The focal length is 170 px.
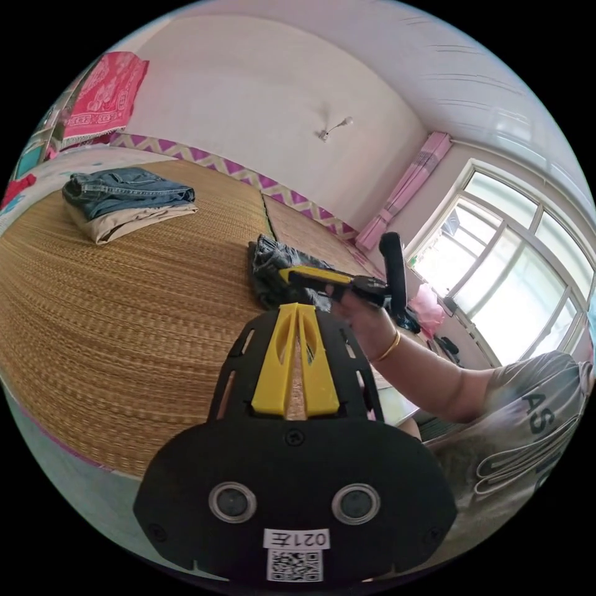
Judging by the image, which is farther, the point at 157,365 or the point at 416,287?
the point at 416,287

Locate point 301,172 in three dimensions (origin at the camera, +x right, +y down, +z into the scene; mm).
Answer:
(28, -2364, 2672)

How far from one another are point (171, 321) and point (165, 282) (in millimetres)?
148

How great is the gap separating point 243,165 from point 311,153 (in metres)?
1.223

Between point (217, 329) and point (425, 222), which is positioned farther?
point (425, 222)

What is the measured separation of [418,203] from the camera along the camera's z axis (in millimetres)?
2603

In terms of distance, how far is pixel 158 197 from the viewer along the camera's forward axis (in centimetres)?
58.6

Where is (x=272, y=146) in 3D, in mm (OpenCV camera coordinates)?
(-455, -2651, 2230)

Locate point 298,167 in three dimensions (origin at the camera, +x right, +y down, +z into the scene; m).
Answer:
(-0.017, -2.421, 2.594)

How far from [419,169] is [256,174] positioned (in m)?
3.119

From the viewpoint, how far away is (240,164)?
2.344 metres

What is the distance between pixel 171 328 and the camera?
36.4cm

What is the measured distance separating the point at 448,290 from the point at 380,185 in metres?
2.481

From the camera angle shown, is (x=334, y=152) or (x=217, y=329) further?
(x=334, y=152)

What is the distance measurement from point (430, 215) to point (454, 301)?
62.96 inches

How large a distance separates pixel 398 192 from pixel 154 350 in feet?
13.190

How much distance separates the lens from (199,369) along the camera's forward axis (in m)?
0.341

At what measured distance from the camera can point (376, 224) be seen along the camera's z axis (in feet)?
10.360

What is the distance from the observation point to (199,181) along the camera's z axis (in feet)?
4.478

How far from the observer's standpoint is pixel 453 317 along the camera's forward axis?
2.086 m

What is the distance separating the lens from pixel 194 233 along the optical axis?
0.688 m

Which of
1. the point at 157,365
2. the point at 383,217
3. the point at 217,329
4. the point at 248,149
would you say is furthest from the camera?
the point at 383,217

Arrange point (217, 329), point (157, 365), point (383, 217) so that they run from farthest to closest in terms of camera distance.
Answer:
point (383, 217)
point (217, 329)
point (157, 365)
